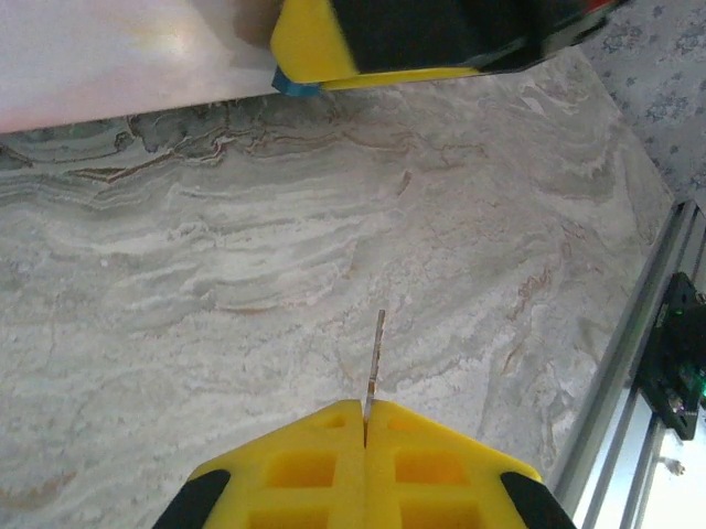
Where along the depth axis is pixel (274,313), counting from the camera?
Measured from the camera, pixel (274,313) is 19.6 cm away.
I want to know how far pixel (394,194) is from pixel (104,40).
The straight-line distance between pixel (394,194) and pixel (104,40) is 17.4 cm.
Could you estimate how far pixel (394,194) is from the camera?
Pixel (394,194) is at a depth of 26.8 cm.
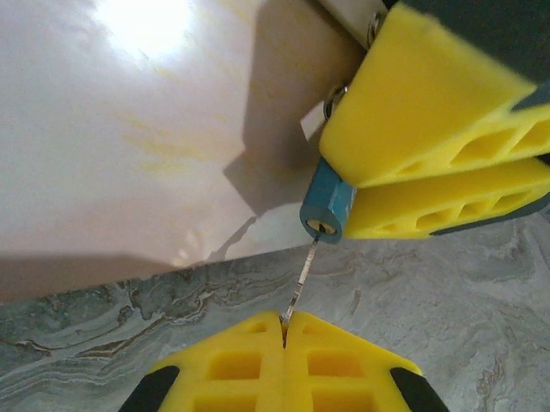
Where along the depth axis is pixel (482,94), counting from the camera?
Measured from the camera, pixel (482,94) is 6.2 cm away.
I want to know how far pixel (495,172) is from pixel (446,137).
The straight-line distance between pixel (495,172) and pixel (446,137) is 2.9 cm.
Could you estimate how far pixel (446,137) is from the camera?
Pixel (446,137) is at a depth of 6.4 cm.
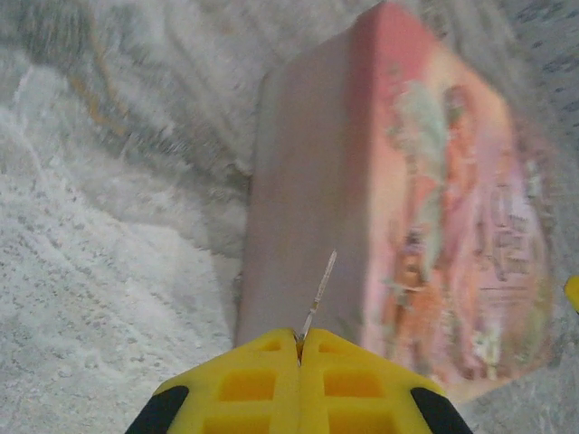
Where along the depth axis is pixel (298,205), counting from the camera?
Measured from the camera, pixel (298,205) is 16.4 cm away.
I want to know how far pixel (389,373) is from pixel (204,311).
The straight-line distance between pixel (389,373) and pixel (204,311) is 13.1 cm.
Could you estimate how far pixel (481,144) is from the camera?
Pixel (481,144) is at a depth of 20.0 cm.
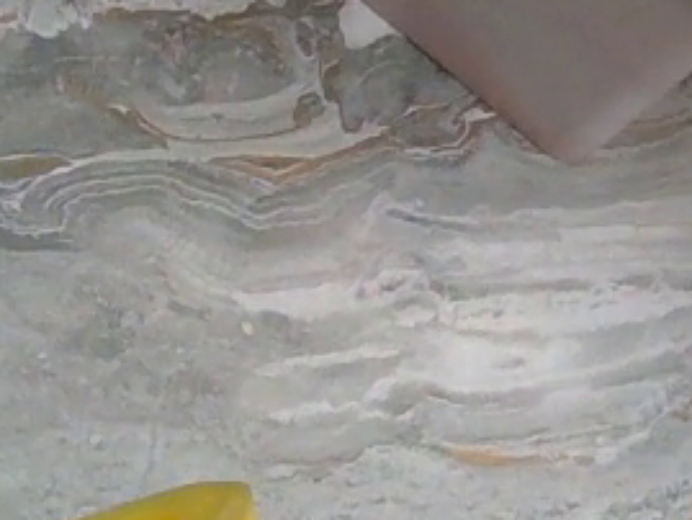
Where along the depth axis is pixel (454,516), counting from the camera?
Measured from the camera, pixel (454,516) is 22.2 cm away.
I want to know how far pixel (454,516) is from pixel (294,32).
The straight-line distance between pixel (454,516) and pixel (294,32) is 12.0 cm.
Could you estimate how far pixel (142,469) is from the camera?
Pixel (142,469) is at a depth of 20.6 cm.
